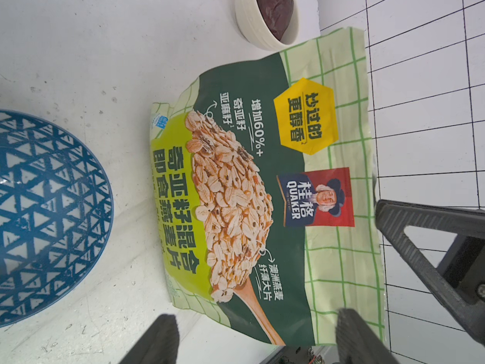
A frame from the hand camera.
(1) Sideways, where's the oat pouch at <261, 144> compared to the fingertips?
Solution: Right: 14 mm
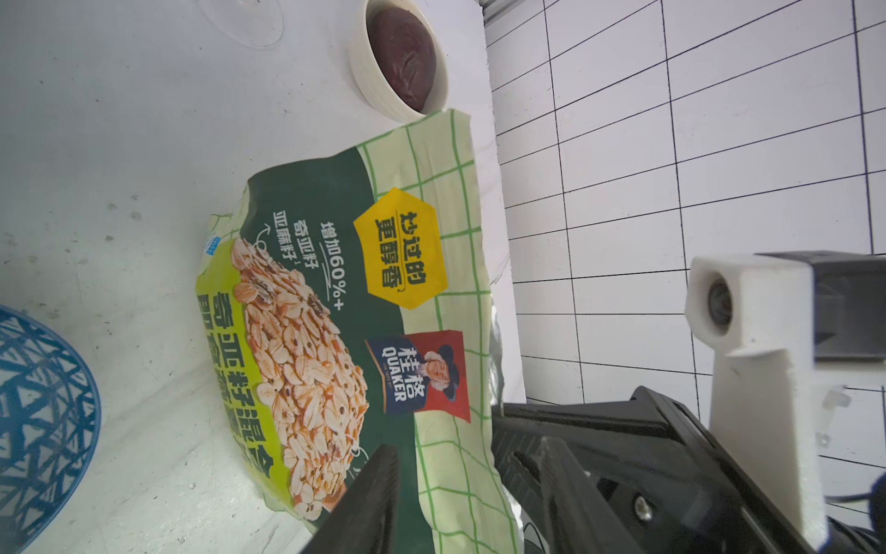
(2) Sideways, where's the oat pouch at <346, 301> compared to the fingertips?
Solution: Left: 50 mm
